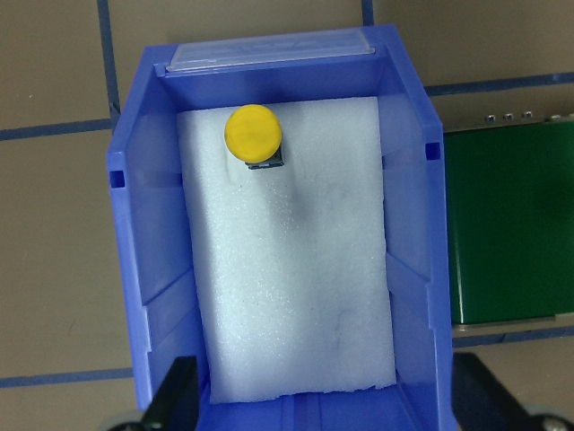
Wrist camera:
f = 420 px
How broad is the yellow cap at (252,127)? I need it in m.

Width-wise, the yellow cap at (252,127) comes in at 0.037 metres.

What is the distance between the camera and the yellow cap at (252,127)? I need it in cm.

From where the picture was taken, the yellow cap at (252,127) is about 27.3 centimetres away.

